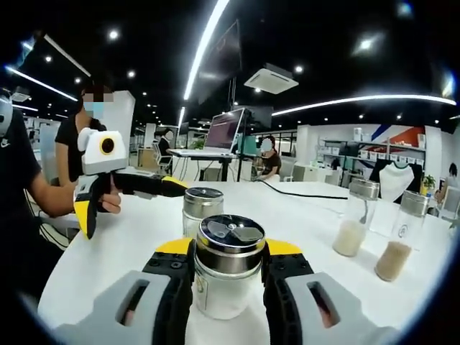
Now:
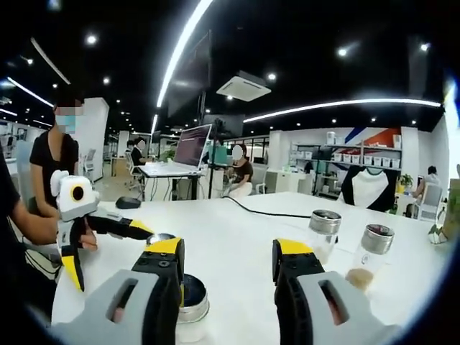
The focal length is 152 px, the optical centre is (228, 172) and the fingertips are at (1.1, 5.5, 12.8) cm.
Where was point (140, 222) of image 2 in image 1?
[173, 179]
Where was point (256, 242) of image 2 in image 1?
[289, 219]
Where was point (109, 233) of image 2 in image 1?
[137, 193]
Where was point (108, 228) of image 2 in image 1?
[137, 187]
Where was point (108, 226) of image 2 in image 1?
[137, 184]
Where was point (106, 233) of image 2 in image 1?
[133, 193]
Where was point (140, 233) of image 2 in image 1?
[174, 188]
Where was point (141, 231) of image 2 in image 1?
[176, 185]
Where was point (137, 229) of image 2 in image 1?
[171, 184]
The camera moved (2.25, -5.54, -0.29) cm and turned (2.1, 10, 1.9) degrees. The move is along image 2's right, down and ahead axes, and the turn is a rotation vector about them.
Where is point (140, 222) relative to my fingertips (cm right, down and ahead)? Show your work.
Match in image 1: (173, 179)
Lens distortion: too large to triangulate
Depth by eye ~ 20.7 cm
Right of the camera ~ -14.3 cm
Down from the camera ~ 8.1 cm
Offset = (right, down, depth) - fingertips = (-14.3, 8.1, 20.7) - (1.1, 5.5, 12.8) = (-15.4, 2.6, 7.9) cm
Between the fingers? no
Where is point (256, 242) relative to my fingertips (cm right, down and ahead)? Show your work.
Match in image 1: (289, 219)
Lens distortion: too large to triangulate
Depth by eye ~ 33.7 cm
Right of the camera ~ 6.7 cm
Down from the camera ~ 17.0 cm
Offset = (right, down, depth) - fingertips = (6.7, 17.0, 33.7) - (1.1, 5.5, 12.8) = (5.6, 11.5, 20.9) cm
Between the fingers? no
